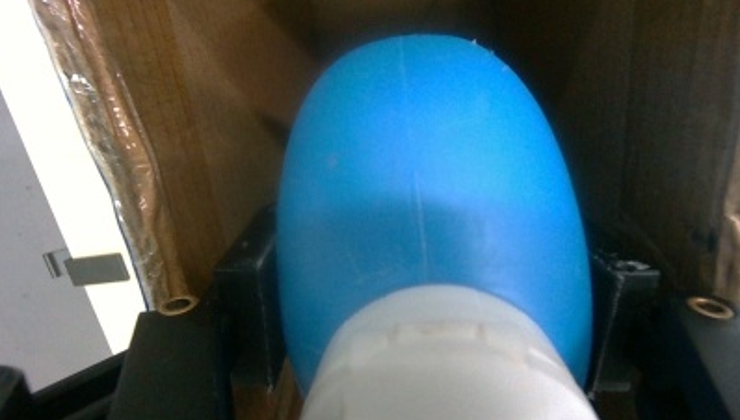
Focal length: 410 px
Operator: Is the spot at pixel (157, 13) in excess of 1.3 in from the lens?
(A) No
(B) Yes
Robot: (B)
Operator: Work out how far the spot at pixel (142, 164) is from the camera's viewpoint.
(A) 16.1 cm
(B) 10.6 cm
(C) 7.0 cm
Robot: (C)
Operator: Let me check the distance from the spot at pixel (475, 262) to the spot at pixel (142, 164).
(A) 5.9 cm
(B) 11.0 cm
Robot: (A)
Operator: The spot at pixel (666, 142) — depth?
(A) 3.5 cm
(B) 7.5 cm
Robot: (B)
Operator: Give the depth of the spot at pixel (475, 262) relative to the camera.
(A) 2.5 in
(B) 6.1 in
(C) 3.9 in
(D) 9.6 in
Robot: (A)
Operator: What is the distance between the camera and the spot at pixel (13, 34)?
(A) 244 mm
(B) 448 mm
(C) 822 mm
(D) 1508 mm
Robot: (A)
